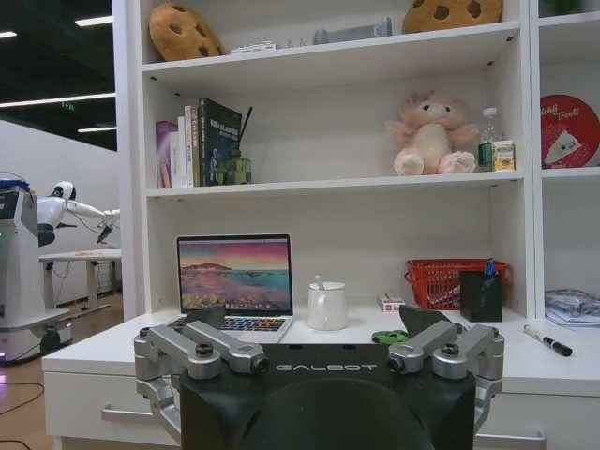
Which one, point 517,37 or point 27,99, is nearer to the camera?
point 517,37

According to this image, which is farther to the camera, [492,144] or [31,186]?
[31,186]

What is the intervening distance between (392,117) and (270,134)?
15.25 inches

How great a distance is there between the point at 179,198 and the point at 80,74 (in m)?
6.93

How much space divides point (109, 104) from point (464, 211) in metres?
7.48

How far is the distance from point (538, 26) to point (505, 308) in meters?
0.68

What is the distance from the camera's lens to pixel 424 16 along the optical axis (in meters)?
1.00

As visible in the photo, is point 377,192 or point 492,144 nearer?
point 492,144

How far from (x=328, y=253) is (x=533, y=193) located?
0.58m

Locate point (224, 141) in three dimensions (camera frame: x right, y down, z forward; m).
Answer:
(-0.219, -0.268, 1.129)

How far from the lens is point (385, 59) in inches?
38.50

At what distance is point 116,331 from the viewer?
0.86 metres

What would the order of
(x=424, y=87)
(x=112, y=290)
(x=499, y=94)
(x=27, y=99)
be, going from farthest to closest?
(x=27, y=99) > (x=112, y=290) > (x=424, y=87) > (x=499, y=94)

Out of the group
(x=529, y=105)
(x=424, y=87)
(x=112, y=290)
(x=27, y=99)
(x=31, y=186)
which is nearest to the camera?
(x=529, y=105)

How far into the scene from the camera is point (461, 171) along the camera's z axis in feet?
2.94

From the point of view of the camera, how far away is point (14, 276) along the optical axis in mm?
2730

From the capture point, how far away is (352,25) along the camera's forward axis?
1.14m

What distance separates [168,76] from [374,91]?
61.6 cm

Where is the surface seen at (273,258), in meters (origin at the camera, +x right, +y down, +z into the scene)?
(-0.055, 0.074, 0.903)

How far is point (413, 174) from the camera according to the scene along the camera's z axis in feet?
3.02

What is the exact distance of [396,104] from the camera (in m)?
1.12

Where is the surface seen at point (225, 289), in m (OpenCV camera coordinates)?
(-0.178, 0.155, 0.931)

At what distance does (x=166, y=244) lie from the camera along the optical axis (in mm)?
1117
